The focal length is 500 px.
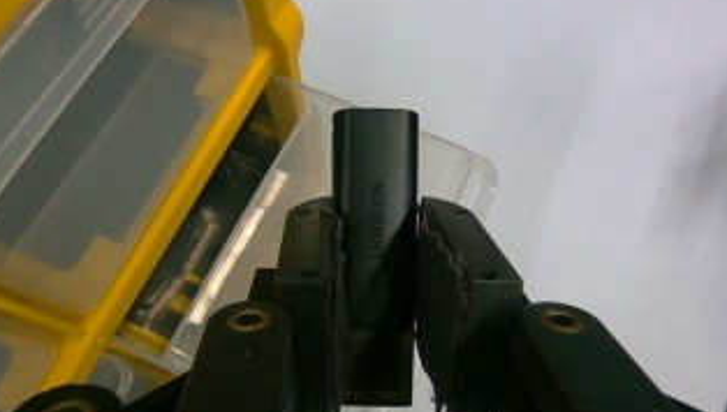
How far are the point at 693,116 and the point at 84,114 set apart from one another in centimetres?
33.5

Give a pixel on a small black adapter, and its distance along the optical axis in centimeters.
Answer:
[373, 214], 9.4 centimeters

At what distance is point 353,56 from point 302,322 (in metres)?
0.292

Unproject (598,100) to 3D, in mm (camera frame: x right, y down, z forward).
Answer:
(146, -65, 326)

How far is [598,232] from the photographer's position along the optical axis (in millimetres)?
290

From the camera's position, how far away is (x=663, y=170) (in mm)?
306

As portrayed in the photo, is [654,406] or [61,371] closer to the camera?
[654,406]

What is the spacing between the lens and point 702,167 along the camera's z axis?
1.006ft

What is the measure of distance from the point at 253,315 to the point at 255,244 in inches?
4.53

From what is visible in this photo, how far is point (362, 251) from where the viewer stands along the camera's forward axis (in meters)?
0.093

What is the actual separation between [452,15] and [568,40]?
0.078 m

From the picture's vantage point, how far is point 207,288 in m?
0.171

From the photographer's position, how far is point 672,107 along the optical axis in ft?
1.062

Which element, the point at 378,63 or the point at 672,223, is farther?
the point at 378,63

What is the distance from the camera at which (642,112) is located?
0.322 metres

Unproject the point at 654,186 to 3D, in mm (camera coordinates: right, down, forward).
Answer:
(167, -11, 302)

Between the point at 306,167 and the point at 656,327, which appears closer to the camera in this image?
the point at 306,167

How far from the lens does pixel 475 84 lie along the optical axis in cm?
33.1
